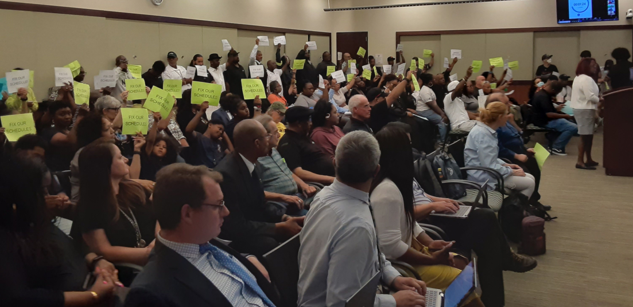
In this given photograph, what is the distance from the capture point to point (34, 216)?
6.37 feet

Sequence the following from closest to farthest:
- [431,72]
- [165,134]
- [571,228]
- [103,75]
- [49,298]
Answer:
[49,298]
[165,134]
[571,228]
[103,75]
[431,72]

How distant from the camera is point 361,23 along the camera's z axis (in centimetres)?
1562

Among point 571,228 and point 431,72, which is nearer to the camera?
point 571,228

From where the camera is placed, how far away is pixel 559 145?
887 centimetres

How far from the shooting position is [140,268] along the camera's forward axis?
7.46 ft

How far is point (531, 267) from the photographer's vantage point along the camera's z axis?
356cm

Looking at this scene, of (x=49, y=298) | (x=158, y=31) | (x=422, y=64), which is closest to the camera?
(x=49, y=298)

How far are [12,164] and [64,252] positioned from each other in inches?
14.8

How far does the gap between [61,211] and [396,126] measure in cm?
170

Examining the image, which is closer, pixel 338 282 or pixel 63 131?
pixel 338 282

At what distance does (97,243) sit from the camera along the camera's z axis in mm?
2344

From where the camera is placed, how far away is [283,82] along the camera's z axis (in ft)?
37.4

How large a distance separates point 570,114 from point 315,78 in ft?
17.6

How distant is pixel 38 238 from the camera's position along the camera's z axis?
1924mm

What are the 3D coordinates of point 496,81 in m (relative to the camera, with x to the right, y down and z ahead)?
(3.63, -1.47, 10.96)

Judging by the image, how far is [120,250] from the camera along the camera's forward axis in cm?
237

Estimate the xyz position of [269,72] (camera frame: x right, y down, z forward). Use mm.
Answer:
(-934, -1614, 10852)

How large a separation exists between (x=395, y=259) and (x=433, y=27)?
13232 mm

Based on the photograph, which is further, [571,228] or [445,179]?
[571,228]

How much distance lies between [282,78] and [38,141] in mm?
8319

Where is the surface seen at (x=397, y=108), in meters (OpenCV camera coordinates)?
(1.08, -0.60, 7.25)

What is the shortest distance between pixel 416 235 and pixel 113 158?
153 centimetres
